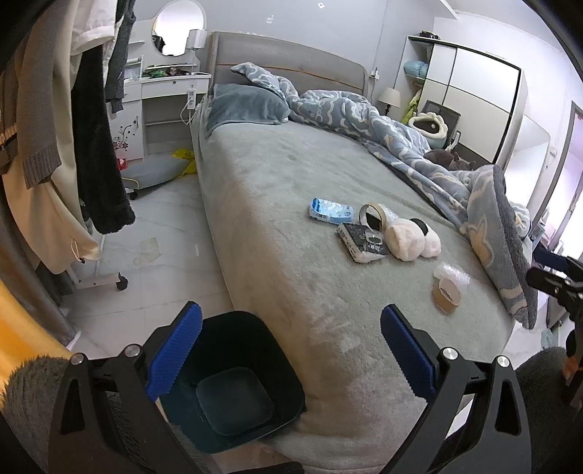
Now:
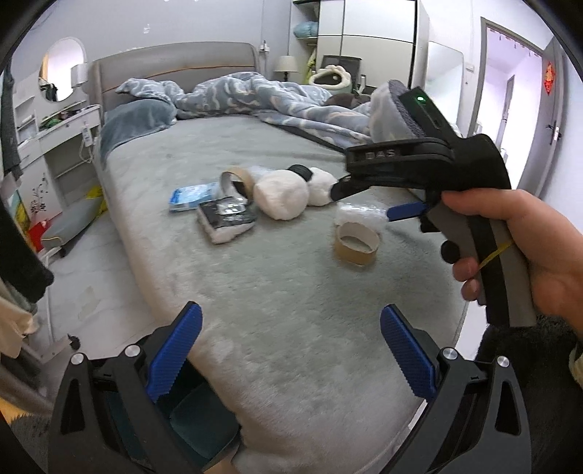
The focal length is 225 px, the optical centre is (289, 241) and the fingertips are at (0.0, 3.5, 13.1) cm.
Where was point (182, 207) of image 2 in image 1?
[323, 218]
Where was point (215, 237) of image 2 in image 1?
[358, 257]
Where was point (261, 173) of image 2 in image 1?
[390, 215]
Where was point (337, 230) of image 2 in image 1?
[437, 281]
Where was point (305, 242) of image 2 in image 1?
[414, 283]
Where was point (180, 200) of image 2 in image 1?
[321, 211]
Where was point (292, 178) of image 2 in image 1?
[418, 231]
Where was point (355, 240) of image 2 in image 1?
[445, 292]
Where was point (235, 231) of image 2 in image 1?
[372, 258]
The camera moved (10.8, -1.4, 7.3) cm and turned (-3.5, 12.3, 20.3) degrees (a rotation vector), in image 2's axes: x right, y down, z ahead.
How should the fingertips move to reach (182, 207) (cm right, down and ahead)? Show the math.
Same point in image 1: (323, 218)
Lens distortion: too large to triangulate
Depth by eye ~ 28.8 cm
Right of the camera ~ -15.1 cm
Down from the camera ~ -4.8 cm
From the fingertips = (right, down, depth) - fingertips = (-15.1, -4.8, 28.8) - (0.0, 3.5, 13.1) = (-15.1, -8.3, 15.7) cm
If I closed now, would that point be between the fingertips? no
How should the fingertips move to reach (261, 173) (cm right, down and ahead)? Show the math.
Same point in image 1: (390, 215)
Lens distortion: too large to triangulate
Depth by eye ~ 32.4 cm
Right of the camera ~ -4.1 cm
Down from the camera ~ -10.1 cm
From the fingertips = (right, down, depth) - fingertips = (-4.1, -10.1, 32.4) - (0.0, 3.5, 13.1) = (-4.1, -13.6, 19.3) cm
If I closed now, would that point be between the fingertips? no
